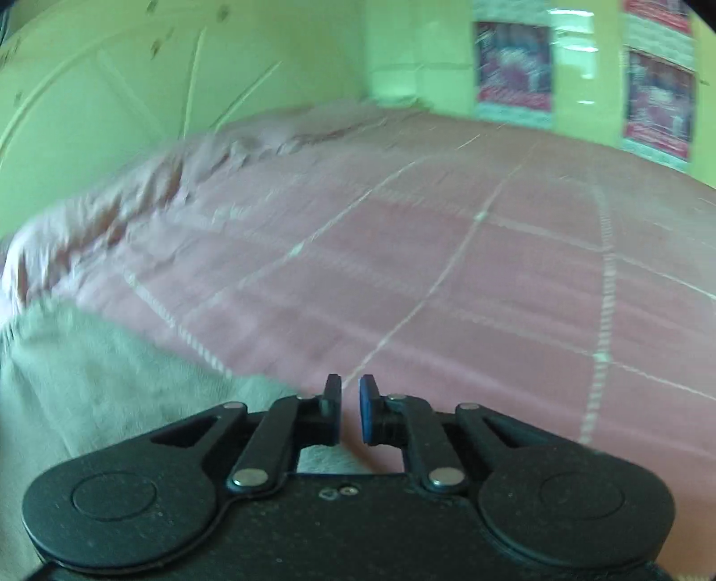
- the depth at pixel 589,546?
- 0.032 m
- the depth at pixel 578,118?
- 1.099 m
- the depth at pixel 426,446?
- 0.069 m
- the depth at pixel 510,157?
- 0.546 m
